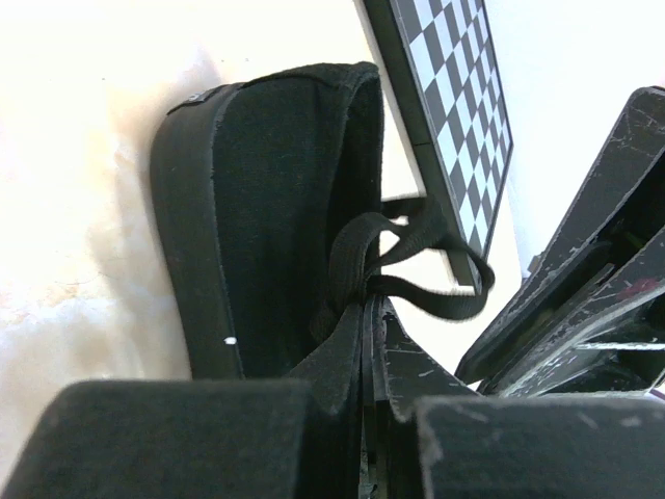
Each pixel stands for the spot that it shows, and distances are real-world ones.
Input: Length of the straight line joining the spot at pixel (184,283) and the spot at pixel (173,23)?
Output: About 9.8 centimetres
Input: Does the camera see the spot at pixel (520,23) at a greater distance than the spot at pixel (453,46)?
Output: Yes
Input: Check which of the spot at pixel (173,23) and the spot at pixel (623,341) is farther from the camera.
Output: The spot at pixel (173,23)
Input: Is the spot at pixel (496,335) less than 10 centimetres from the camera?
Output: No
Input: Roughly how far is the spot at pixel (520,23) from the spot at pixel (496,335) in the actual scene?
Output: About 60.7 centimetres
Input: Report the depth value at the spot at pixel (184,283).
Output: About 15.7 centimetres
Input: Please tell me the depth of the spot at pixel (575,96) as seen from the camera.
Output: About 61.1 centimetres
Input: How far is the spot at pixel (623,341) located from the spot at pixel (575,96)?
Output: About 58.4 centimetres
